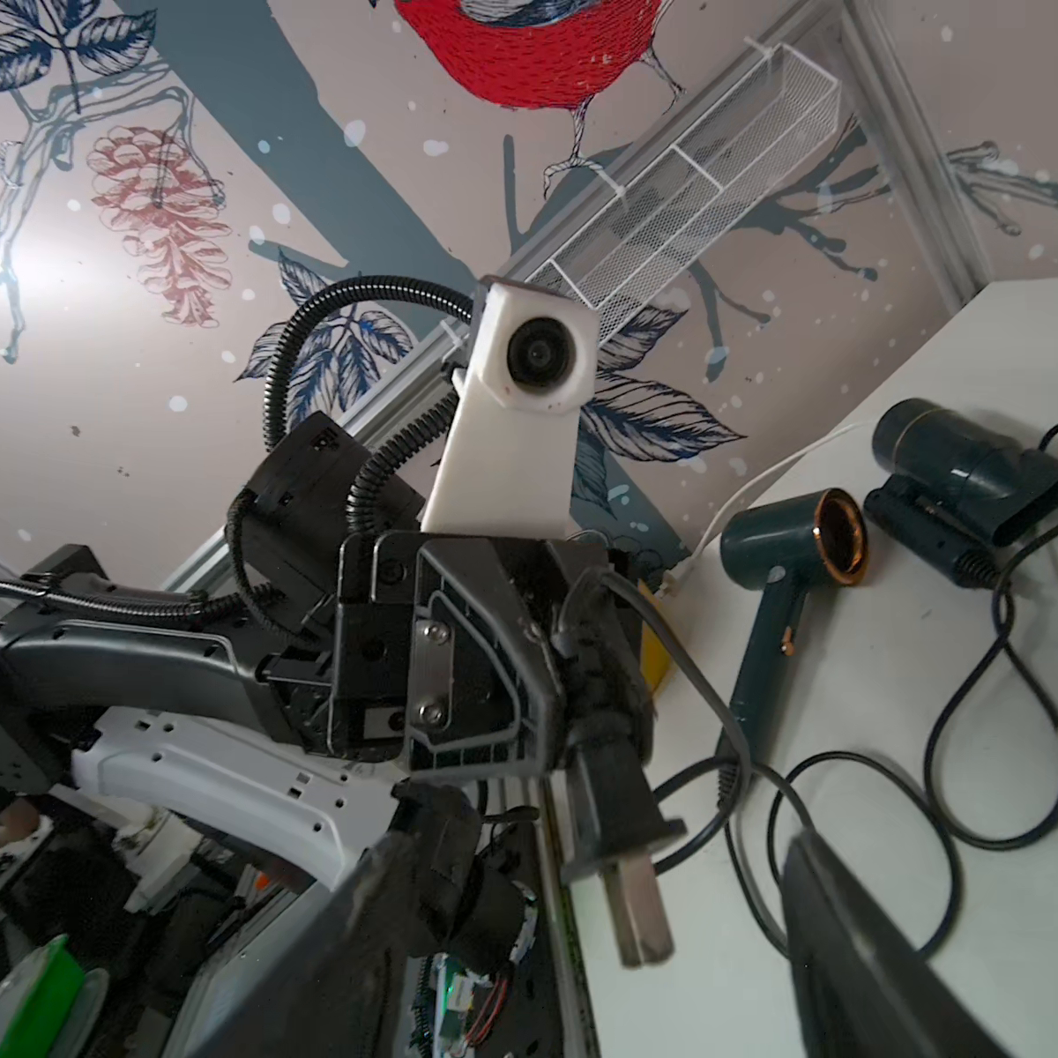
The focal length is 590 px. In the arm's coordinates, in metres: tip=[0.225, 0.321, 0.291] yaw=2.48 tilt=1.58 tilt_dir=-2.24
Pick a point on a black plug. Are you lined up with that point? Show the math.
Black plug: pixel (611, 796)
Where the gripper would land if lowered straight down: (630, 890)
Offset right in the image ≈ 0.002 m
Offset up in the image ≈ 0.013 m
Image right, in the arm's axes = (cos(yaw), sin(yaw)) = (cos(2.48), sin(2.48)) = (-0.789, 0.614)
Image up, in the arm's axes = (-sin(yaw), cos(yaw)) = (-0.614, -0.789)
Move = offset right · image right + offset up · image up = 0.002 · (-0.789, 0.614) + 0.013 · (-0.614, -0.789) = (-0.010, -0.009) m
New position = tip + move = (0.225, 0.321) + (-0.010, -0.009) = (0.215, 0.312) m
Distance to move = √((-0.010)² + (-0.009)²) = 0.013 m
Lined up (within 0.02 m)? 0.013 < 0.02, so yes
